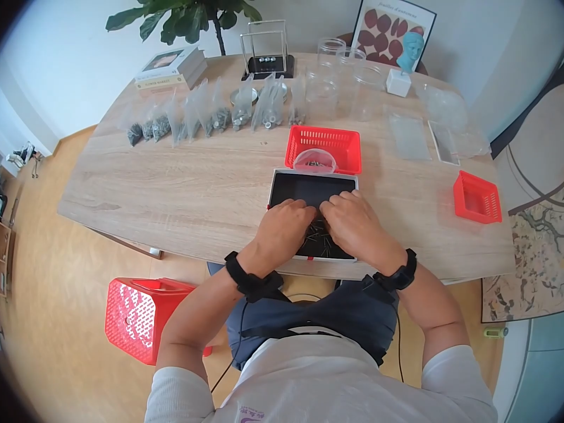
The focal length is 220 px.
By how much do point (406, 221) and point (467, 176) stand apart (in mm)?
213

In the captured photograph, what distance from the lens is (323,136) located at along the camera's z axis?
0.476 metres

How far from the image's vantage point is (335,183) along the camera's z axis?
1.452 ft

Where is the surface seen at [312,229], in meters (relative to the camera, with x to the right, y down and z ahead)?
(0.059, 0.035, 0.418)

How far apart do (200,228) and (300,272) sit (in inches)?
9.03

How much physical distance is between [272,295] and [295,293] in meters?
0.563

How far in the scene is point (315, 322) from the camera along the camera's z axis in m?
0.466

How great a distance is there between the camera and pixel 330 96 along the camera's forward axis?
52.0 cm

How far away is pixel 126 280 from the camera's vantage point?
2.328 ft

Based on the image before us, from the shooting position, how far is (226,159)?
20.05 inches

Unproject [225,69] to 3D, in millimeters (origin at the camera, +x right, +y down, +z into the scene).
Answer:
(-218, -522, 663)

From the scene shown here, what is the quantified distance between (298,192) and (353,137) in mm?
178

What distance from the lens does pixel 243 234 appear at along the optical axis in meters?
0.437

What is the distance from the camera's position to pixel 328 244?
16.16 inches

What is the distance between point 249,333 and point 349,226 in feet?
1.244

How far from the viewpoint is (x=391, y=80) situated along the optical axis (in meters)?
0.519

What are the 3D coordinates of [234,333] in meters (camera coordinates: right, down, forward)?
(-0.131, 0.329, 0.509)

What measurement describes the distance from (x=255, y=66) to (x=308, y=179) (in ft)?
1.681
